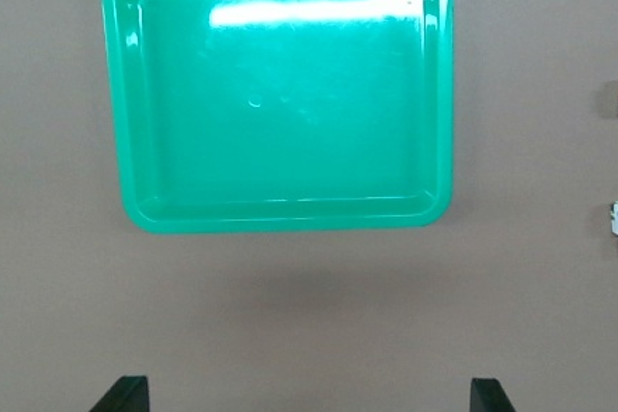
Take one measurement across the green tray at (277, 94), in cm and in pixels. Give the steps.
Real size ≈ 33.2 cm
Edges: (112, 97), (453, 89)
Size in pixels = √((453 − 112)² + (97 − 89)²) = 341 px
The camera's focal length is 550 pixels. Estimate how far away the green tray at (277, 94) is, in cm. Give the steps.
Depth = focal length × real size / size in pixels = 550 × 33.2 / 341 = 53.5 cm
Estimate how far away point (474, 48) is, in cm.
54.9
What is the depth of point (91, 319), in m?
0.610
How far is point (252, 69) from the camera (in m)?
0.550
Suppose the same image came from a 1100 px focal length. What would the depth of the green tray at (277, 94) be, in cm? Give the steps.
Depth = focal length × real size / size in pixels = 1100 × 33.2 / 341 = 107.1 cm
